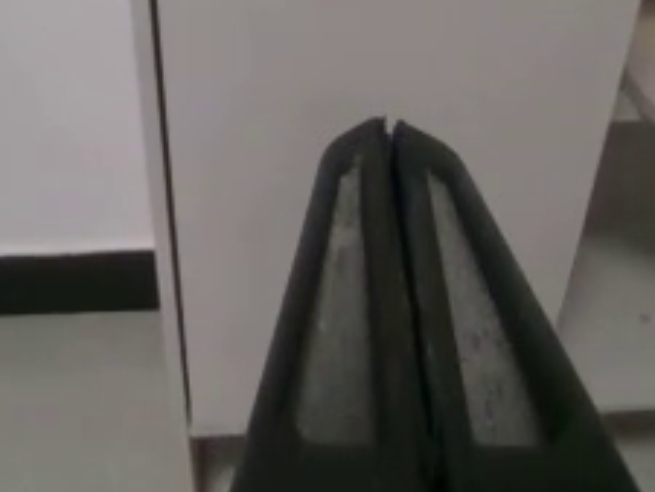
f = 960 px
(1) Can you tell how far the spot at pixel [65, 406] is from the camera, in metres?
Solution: 0.748
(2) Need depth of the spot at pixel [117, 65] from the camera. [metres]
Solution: 0.677
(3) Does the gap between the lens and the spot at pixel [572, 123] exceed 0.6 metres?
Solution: no
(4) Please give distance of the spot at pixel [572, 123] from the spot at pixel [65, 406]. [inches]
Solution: 18.5
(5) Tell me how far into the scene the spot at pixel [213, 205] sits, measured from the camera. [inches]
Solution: 18.0
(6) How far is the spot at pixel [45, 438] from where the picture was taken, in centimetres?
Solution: 72.7
